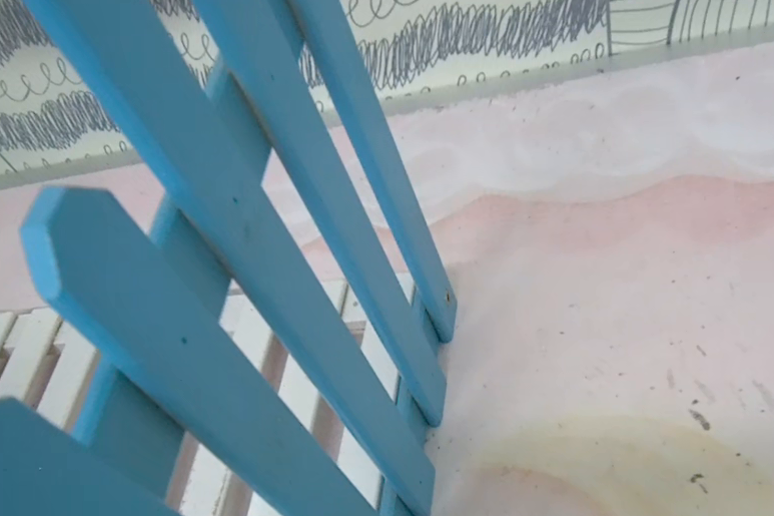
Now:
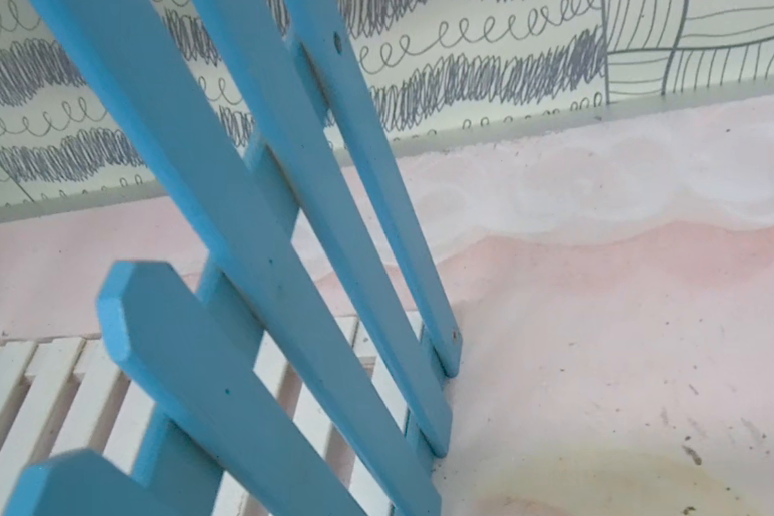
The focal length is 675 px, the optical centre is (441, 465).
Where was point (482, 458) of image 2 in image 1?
[478, 426]
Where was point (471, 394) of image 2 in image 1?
[466, 360]
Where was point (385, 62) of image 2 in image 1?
[376, 14]
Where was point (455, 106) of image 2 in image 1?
[449, 61]
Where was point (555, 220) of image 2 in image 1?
[554, 177]
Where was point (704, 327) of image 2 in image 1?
[712, 285]
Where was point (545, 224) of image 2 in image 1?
[544, 181]
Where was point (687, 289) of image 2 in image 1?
[694, 245]
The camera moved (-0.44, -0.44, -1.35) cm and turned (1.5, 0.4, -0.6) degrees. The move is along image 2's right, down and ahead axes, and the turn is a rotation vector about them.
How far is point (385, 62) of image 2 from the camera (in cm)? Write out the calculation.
Match in image 1: (376, 14)
Lens distortion: small, but non-square pixels can throw off triangulation
Estimated depth ≈ 37.3 cm
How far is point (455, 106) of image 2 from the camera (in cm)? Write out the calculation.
Match in image 1: (449, 61)
Lens distortion: small, but non-square pixels can throw off triangulation
Estimated depth ≈ 38.9 cm
